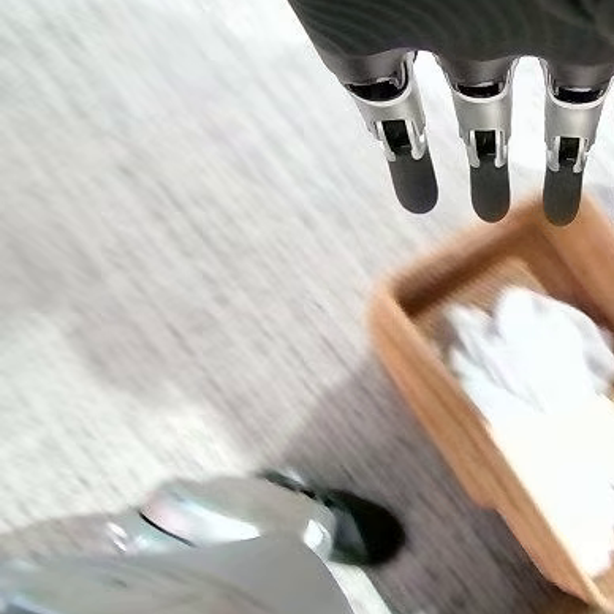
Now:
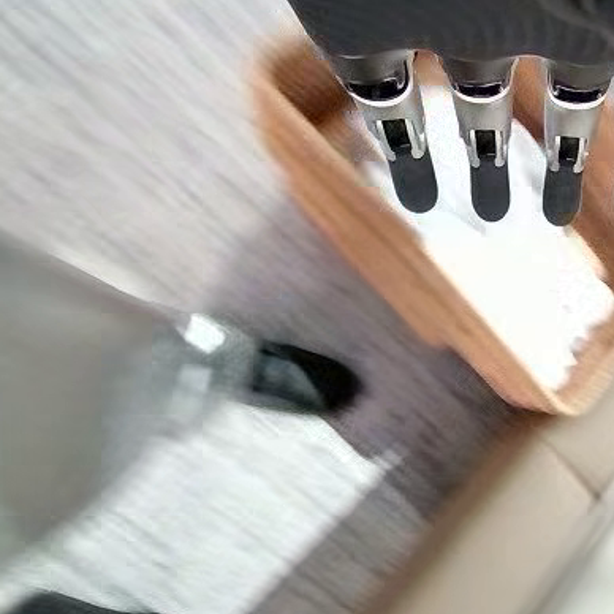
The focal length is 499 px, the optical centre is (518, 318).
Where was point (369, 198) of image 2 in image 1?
[444, 385]
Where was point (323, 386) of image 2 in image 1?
[370, 537]
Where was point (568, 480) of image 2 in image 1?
out of view
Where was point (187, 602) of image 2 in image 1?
out of view
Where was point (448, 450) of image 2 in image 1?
out of view
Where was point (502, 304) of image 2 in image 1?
[548, 482]
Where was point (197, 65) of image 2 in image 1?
[319, 248]
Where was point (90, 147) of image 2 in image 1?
[225, 309]
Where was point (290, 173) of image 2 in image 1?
[380, 347]
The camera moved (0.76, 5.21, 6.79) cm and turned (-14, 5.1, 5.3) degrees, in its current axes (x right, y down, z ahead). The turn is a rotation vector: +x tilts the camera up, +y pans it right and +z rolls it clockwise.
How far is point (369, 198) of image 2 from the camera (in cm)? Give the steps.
Match in image 1: (444, 385)
Lens distortion: small
Without the rotation = (444, 385) rotated by (14, -5.1, -5.3) degrees = (399, 271)
Parallax in y = 271 − 198 = 73 px
Pixels from centre = 271 − 318 = -47 px
Depth = (focal length × move down − pixels from centre × move ahead) ÷ parallax = (499 × 5.21 − (-47) × 6.79) ÷ 73 = (2599.79 − (-319.13)) ÷ 73 = 2918.92 ÷ 73 = 40.0 cm
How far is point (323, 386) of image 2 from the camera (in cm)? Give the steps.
Match in image 1: (370, 537)
Lens distortion: small
Without the rotation = (370, 537) rotated by (14, -5.1, -5.3) degrees = (348, 421)
Parallax in y = 421 − 386 = 35 px
Pixels from centre = 421 − 318 = 103 px
Depth = (focal length × move down − pixels from centre × move ahead) ÷ parallax = (499 × 5.21 − 103 × 6.79) ÷ 35 = (2599.79 − 699.37) ÷ 35 = 1900.42 ÷ 35 = 54.3 cm
